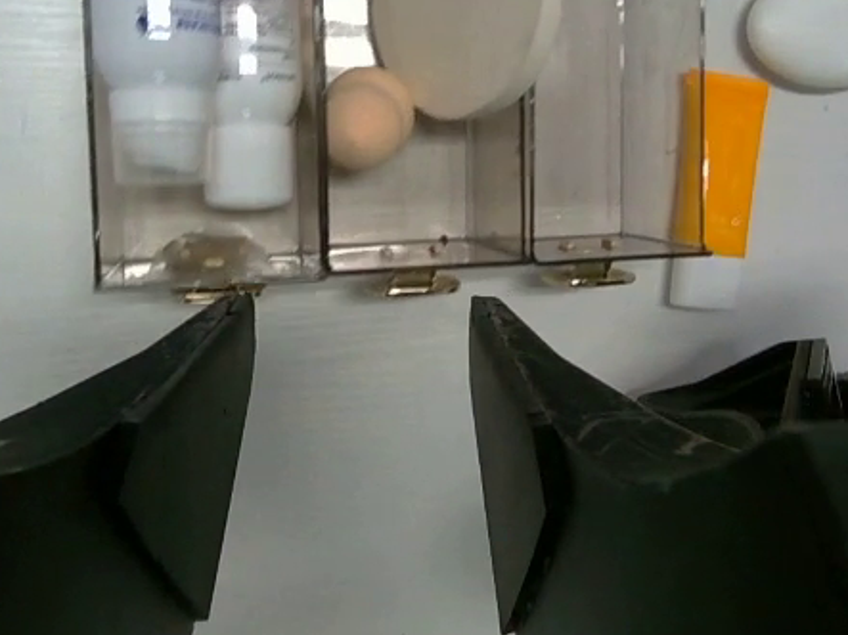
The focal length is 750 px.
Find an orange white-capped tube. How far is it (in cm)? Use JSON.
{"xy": [718, 186], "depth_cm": 36.2}
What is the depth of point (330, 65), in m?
0.327
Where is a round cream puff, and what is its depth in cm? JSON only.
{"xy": [464, 0], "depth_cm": 28.5}
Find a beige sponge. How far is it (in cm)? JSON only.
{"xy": [368, 119], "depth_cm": 28.4}
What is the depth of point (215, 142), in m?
0.281
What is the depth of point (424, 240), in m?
0.345
